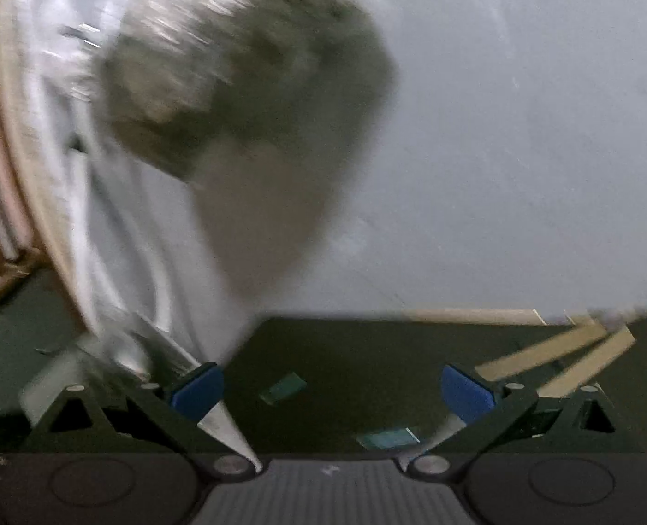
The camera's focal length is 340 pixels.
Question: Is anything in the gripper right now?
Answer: No, it looks empty.

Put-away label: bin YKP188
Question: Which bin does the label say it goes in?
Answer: YKP188

Question: Is the point seen at (x=554, y=355) or the point at (x=416, y=252) the nearer one?
Answer: the point seen at (x=554, y=355)

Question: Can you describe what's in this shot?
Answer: A two-fingered gripper with blue pads is open over a dark surface with tan and teal tape-like strips, with a pale grey surface and a blurry clear-plastic-looking bundle beyond it.

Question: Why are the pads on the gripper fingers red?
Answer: They're blue, not red.

Question: Along the viewing direction, how far away is the point at (x=246, y=316)? Answer in cm. Round it.
Answer: around 55 cm

Question: The point at (x=349, y=115) is how far from the camera? Answer in cm. Round it.
Answer: around 33 cm

